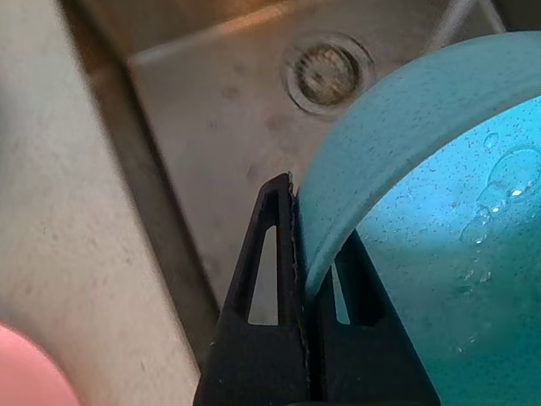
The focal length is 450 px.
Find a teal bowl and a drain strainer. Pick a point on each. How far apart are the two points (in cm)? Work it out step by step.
Teal bowl: pixel (498, 168), depth ≈ 14.3 cm
Drain strainer: pixel (327, 70), depth ≈ 59.1 cm
Gap across the image ≈ 17.3 cm
Depth gap = 59.1 - 14.3 = 44.8 cm
Distance = sqrt(gap across the image^2 + depth gap^2) = sqrt(17.3^2 + 44.8^2) = 48.0 cm
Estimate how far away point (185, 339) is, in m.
0.31
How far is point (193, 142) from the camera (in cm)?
56.1
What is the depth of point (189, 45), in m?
0.58
